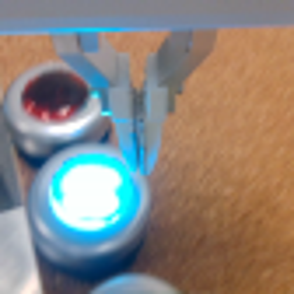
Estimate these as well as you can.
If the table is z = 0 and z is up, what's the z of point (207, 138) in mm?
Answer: Approximately 0 mm
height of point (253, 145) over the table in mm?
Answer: Approximately 0 mm
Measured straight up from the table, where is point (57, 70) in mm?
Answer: Approximately 42 mm
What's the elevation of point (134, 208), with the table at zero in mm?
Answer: Approximately 37 mm
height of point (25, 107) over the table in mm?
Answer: Approximately 40 mm
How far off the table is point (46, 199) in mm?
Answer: Approximately 40 mm
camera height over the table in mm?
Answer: Approximately 220 mm
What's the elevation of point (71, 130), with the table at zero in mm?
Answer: Approximately 36 mm
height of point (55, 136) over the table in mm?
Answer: Approximately 35 mm
